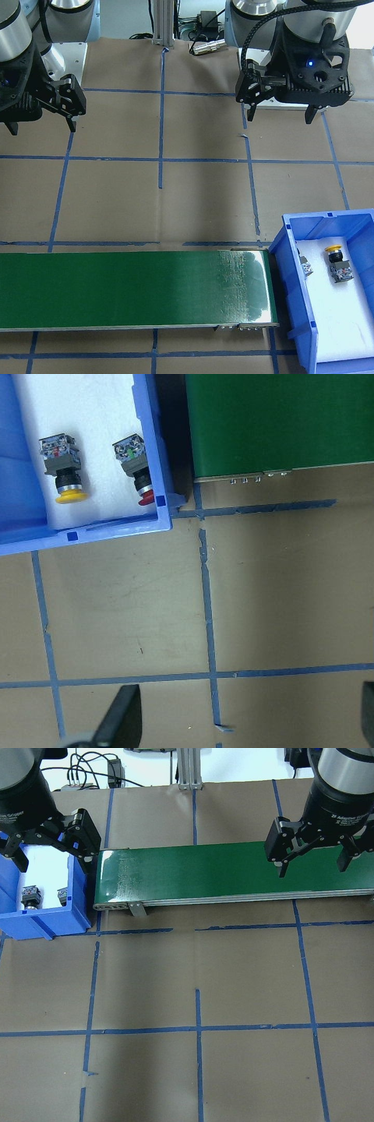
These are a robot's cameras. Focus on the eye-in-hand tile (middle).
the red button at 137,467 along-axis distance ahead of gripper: 28.5 cm.
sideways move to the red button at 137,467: Left by 11.4 cm.
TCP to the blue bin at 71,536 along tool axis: 21.7 cm.
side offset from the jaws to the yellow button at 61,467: Left by 20.6 cm.
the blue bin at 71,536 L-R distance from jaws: Left by 16.7 cm.
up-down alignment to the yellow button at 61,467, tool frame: Up by 13.9 cm.
